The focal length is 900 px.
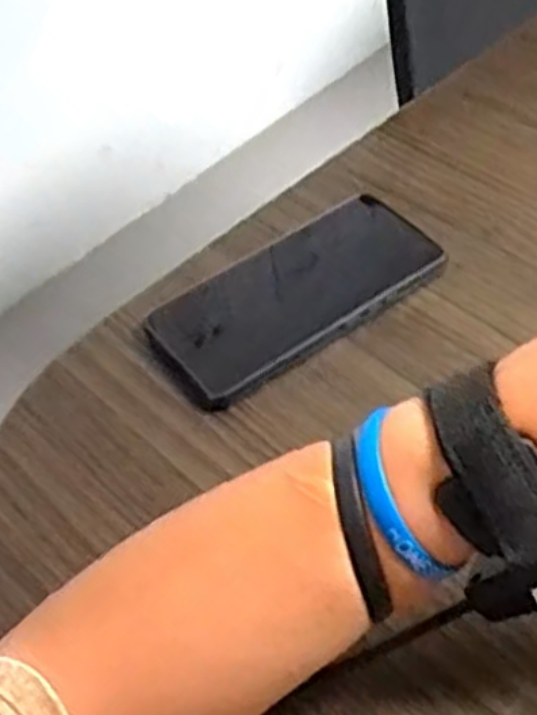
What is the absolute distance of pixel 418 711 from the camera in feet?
1.200

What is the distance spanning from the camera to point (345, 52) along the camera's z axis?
2.006m

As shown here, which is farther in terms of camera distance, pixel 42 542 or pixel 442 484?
pixel 42 542

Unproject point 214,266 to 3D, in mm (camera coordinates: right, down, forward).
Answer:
(-31, -53, 525)

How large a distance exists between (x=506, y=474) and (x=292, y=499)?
0.067m

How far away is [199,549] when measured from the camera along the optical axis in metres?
0.294

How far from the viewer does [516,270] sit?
0.527 meters

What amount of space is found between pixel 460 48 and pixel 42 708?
2.085 feet

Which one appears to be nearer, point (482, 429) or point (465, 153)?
point (482, 429)

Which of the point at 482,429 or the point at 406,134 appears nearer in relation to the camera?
the point at 482,429

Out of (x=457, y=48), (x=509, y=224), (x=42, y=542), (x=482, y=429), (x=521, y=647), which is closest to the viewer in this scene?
(x=482, y=429)

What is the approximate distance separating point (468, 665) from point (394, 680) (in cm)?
3.1

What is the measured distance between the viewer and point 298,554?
282 millimetres

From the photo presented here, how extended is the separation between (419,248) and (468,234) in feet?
0.113

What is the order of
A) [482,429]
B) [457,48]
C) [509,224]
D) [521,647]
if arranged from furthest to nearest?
1. [457,48]
2. [509,224]
3. [521,647]
4. [482,429]

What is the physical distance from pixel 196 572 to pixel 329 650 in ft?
0.169

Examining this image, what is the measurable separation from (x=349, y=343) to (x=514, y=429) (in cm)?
22.8

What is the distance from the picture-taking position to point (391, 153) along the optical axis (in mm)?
579

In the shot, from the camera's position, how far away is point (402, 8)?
691mm

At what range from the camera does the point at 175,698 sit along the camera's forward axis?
298 mm

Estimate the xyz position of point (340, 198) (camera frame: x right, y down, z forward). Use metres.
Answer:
(0.045, -0.099, 0.557)

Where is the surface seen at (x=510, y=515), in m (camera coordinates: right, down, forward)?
(0.069, 0.045, 0.260)

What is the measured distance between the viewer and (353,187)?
22.19 inches
